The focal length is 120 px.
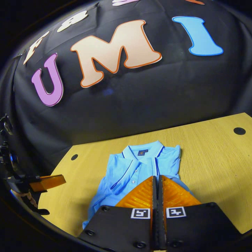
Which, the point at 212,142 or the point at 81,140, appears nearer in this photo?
the point at 212,142

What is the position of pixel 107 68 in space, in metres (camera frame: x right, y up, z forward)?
(-0.088, 0.255, 0.388)

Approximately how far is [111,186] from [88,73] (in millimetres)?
482

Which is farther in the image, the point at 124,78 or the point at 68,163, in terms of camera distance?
the point at 68,163

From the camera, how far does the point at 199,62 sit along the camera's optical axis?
0.300m

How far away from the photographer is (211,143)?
0.998ft

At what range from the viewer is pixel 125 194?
0.908 feet

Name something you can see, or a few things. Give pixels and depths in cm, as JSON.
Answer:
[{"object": "shirt", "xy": [138, 168], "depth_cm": 35.0}]

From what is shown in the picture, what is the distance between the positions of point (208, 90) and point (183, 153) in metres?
0.322

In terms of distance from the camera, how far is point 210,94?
36.1cm

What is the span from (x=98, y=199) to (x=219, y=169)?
0.384 meters

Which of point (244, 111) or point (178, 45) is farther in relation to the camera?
point (244, 111)

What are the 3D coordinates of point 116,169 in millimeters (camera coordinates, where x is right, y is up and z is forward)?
(-42, -175, 382)

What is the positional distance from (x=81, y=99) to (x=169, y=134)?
1.471ft

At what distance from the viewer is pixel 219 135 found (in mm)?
312

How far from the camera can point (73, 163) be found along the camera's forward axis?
53.4cm

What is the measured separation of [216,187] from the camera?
0.551 feet

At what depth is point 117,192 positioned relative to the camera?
0.942 ft
